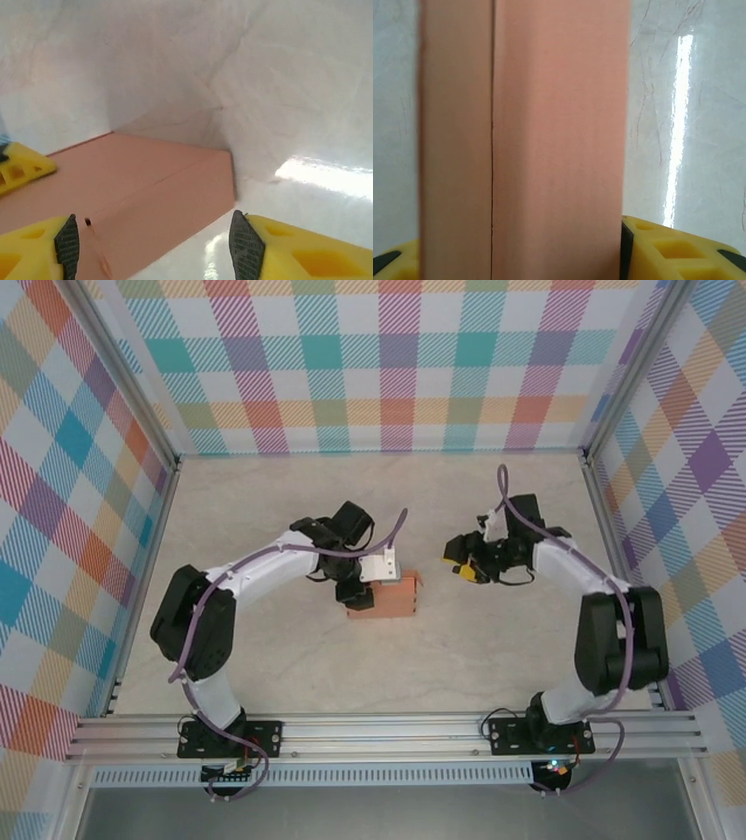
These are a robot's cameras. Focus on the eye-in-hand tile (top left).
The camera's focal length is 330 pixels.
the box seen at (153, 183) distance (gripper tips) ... 0.090m.
